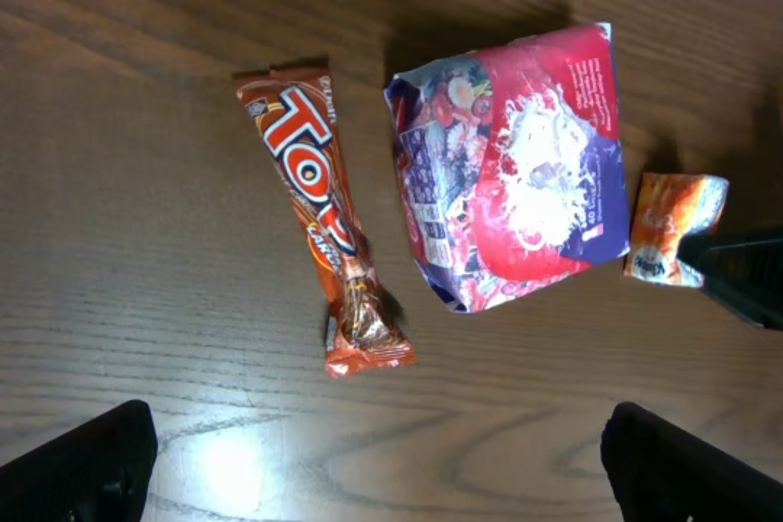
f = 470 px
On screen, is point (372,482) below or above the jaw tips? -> In the camera image, point (372,482) is below the jaw tips.
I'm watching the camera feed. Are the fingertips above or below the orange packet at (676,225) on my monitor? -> In the shot, the fingertips are below the orange packet at (676,225).
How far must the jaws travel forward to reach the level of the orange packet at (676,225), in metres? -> About 0.220 metres along the axis.
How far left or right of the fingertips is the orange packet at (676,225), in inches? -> About 7.8 inches right, I think.
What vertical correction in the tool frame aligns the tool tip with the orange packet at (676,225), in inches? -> It's 1.7 inches down.
